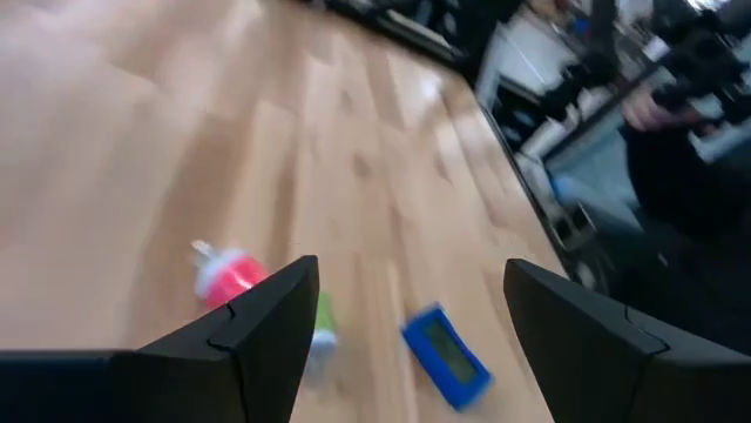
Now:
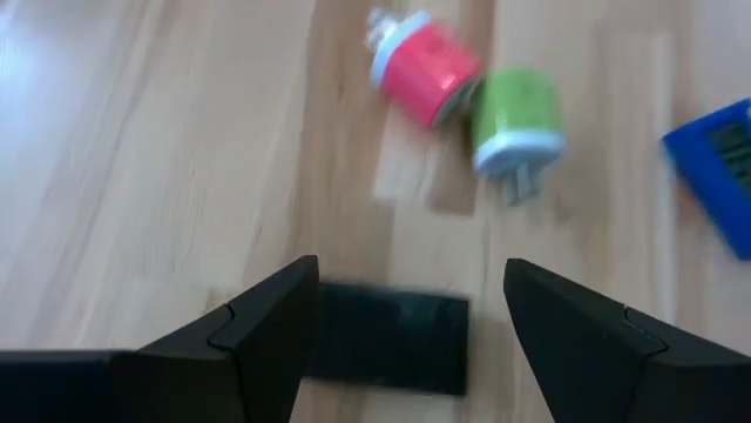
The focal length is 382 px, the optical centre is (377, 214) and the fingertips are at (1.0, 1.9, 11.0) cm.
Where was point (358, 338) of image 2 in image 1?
out of view
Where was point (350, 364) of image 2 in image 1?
out of view
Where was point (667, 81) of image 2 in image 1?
[398, 288]
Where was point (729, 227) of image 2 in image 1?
[446, 389]
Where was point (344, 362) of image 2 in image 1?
out of view
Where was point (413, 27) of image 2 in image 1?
[232, 258]
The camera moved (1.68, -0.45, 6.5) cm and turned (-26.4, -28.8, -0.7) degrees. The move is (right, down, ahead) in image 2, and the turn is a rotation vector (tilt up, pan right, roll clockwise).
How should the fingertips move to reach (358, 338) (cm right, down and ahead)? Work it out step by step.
Match in image 1: out of view, so can't triangulate
Depth by eye ≈ 14.4 cm
Right of the camera = (x - centre x) * depth / focal length = (358 - 377) * 14.4 / 382 = -0.7 cm
Down from the camera = (y - centre y) * depth / focal length = (338 - 214) * 14.4 / 382 = 4.7 cm
Offset = (right, down, depth) - fingertips = (-0.7, 4.7, 14.4) - (1.0, 1.9, 11.0) = (-1.7, 2.8, 3.4) cm
Is that point where the fingertips would close? no
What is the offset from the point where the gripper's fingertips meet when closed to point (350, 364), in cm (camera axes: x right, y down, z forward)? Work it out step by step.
Match in image 1: out of view, so can't triangulate
Depth by eye ≈ 14.2 cm
Right of the camera = (x - centre x) * depth / focal length = (350 - 377) * 14.2 / 382 = -1.0 cm
Down from the camera = (y - centre y) * depth / focal length = (364 - 214) * 14.2 / 382 = 5.6 cm
Offset = (right, down, depth) - fingertips = (-1.0, 5.6, 14.2) - (1.0, 1.9, 11.0) = (-2.0, 3.7, 3.2) cm
Is that point where the fingertips would close? no
